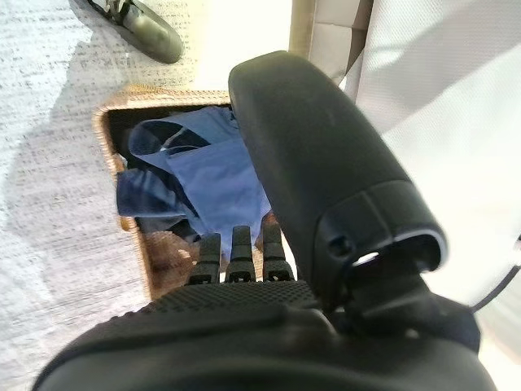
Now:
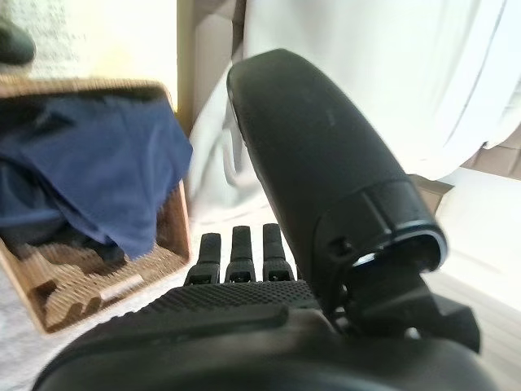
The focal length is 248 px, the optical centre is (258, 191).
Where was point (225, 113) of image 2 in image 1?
hidden
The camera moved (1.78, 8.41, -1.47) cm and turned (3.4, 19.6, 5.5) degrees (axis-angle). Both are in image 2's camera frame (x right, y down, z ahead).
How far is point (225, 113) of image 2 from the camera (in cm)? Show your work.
In image 1: hidden, so can't triangulate
Depth by eye ≈ 47.3 cm
